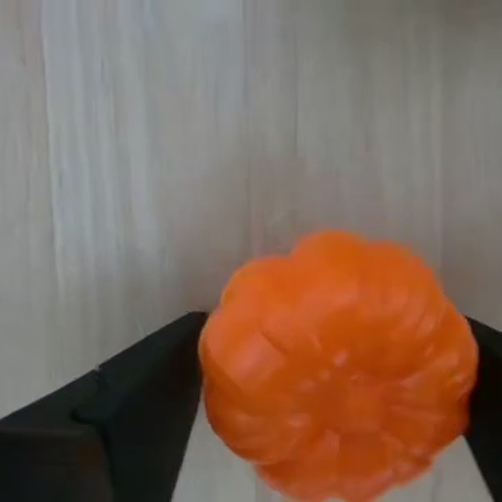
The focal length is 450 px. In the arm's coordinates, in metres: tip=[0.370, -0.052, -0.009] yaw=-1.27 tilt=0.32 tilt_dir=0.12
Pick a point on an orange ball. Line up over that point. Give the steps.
Orange ball: at (336, 366)
Spot straight below the gripper: (322, 333)
Error right in the image ≈ -0.003 m
Error up in the image ≈ 0.002 m
Image right, in the arm's axes = (cos(yaw), sin(yaw)) = (cos(-1.27), sin(-1.27)) = (0.296, -0.955)
Image up, in the arm's axes = (-sin(yaw), cos(yaw)) = (0.955, 0.296)
Move = error right × image right + error up × image up = -0.003 × (0.296, -0.955) + 0.002 × (0.955, 0.296) = (0.001, 0.003) m
Goal = tip + move = (0.370, -0.052) + (0.001, 0.003) = (0.371, -0.049) m
Distance to move = √(0.001² + 0.003²) = 0.003 m
Already lined up (within 0.02 m)? 0.003 < 0.02, so yes
